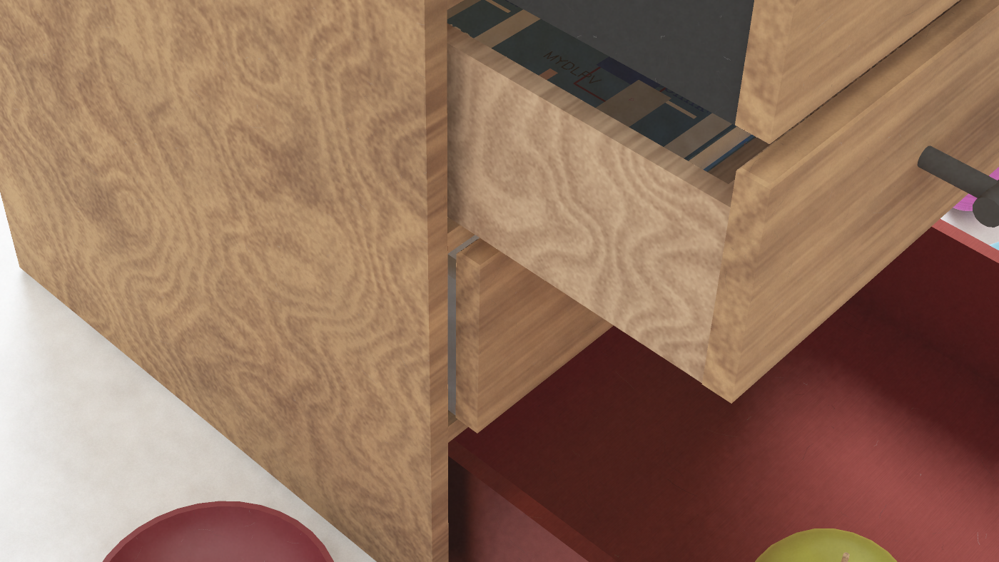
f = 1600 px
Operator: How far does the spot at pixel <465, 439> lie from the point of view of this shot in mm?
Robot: 771
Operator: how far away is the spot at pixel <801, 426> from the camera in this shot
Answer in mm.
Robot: 782
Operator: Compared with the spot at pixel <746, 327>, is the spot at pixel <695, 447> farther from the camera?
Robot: yes
